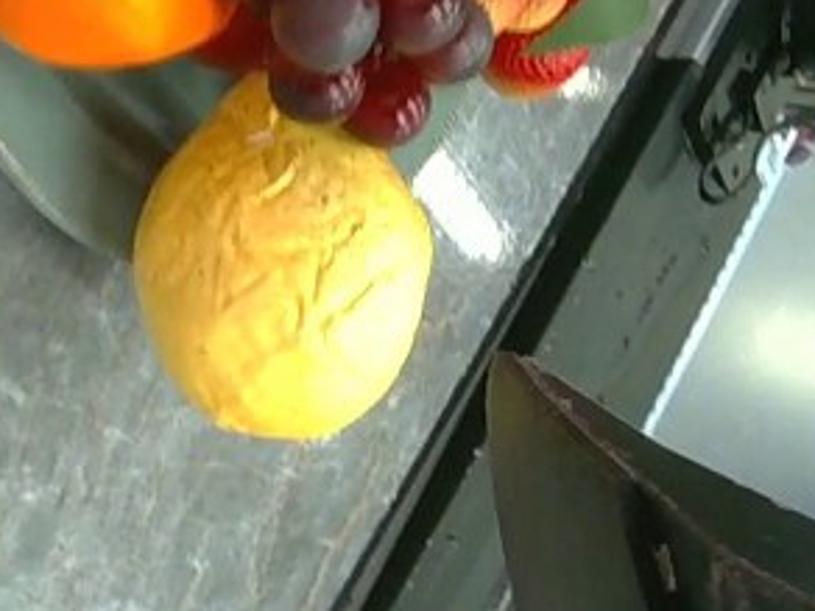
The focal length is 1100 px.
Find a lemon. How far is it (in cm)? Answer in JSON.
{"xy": [283, 235], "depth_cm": 23.8}
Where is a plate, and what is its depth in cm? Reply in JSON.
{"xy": [79, 138], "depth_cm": 27.5}
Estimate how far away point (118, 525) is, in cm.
33.2
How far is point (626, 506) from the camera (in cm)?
9.8
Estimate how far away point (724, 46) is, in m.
0.519
